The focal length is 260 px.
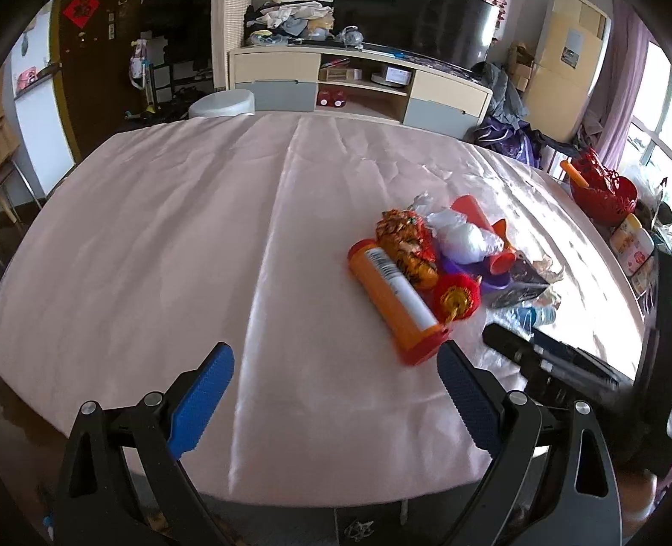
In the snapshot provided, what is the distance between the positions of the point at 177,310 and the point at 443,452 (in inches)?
8.20

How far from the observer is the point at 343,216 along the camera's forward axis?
0.814 feet

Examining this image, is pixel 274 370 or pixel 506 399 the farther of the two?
pixel 274 370

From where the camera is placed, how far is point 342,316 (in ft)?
0.600

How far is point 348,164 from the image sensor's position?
0.311m

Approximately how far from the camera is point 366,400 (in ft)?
0.486

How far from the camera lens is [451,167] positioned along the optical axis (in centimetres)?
35.5

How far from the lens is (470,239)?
0.600 feet

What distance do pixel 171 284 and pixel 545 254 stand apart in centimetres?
41.7

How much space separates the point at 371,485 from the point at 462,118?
168.2cm

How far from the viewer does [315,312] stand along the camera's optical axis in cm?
18.2

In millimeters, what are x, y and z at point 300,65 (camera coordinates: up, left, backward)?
(1083, 186, -1045)

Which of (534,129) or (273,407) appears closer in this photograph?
(273,407)

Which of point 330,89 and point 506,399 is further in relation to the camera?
point 330,89

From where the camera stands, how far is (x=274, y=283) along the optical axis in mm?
191

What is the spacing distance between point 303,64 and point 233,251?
136.2cm

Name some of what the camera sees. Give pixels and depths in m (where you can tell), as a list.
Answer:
- red basket [601, 193]
- pink tablecloth [166, 253]: 0.196 m
- cream cabinet [358, 89]: 1.278 m
- red cap [421, 349]: 0.151 m

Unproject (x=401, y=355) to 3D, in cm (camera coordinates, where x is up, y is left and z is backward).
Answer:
(-5.6, -4.4, -16.8)
